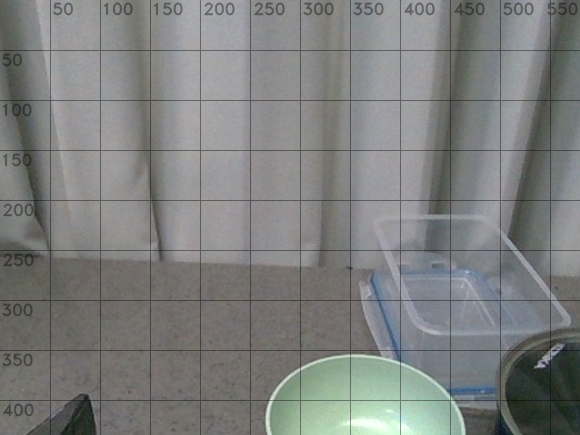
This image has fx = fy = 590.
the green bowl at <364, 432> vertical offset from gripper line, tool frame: 25.3 centimetres down
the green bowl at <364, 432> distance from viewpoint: 44.3 centimetres
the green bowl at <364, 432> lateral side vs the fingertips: Right
